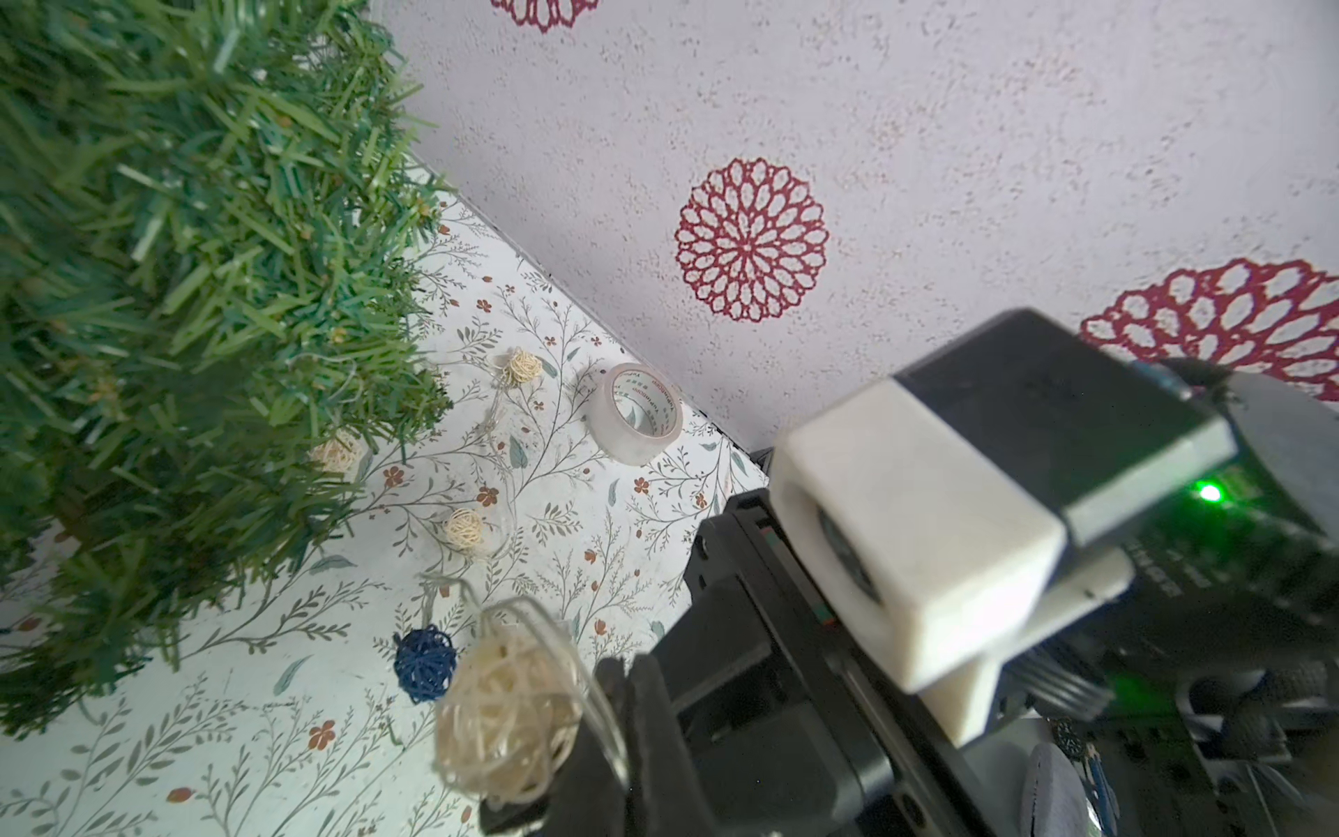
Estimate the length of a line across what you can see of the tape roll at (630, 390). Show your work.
Physical span ≈ 10.4 cm
Edges: (600, 447), (664, 383)
Apparent span = √((664 - 600)² + (447 - 383)²) = 91 px
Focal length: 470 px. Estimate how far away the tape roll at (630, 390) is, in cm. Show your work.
Distance = focal length · physical span / apparent span = 470 · 10.4 / 91 = 53.7 cm
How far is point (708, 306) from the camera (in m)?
0.590
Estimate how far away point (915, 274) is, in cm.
47.5
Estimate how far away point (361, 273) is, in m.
0.157
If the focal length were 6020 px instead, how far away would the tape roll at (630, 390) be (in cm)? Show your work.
Distance = focal length · physical span / apparent span = 6020 · 10.4 / 91 = 688.0 cm
